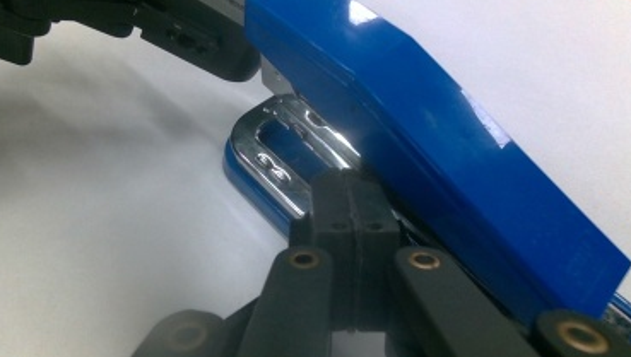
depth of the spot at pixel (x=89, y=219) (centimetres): 12
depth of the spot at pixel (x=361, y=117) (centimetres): 9
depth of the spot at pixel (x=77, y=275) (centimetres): 11
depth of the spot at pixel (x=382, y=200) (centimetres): 8
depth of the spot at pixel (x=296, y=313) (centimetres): 5
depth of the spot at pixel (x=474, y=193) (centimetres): 8
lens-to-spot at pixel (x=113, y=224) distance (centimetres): 12
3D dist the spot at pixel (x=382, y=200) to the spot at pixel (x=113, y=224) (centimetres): 9
